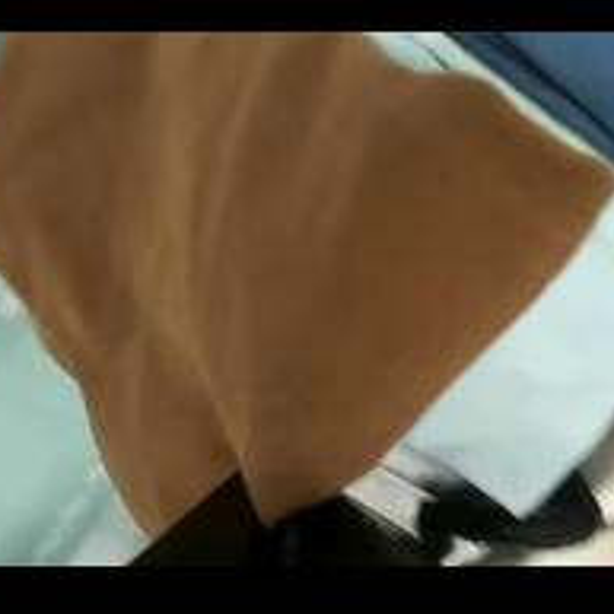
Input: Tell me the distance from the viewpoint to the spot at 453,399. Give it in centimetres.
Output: It's about 46.5 centimetres away.
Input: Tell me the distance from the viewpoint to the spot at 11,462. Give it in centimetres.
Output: It's about 46.6 centimetres away.
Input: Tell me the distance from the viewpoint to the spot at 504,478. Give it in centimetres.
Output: It's about 48.6 centimetres away.
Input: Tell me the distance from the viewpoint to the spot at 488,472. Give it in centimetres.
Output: It's about 48.4 centimetres away.
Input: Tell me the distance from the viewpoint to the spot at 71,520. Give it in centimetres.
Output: It's about 48.3 centimetres away.
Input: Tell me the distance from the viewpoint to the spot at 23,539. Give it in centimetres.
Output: It's about 48.4 centimetres away.
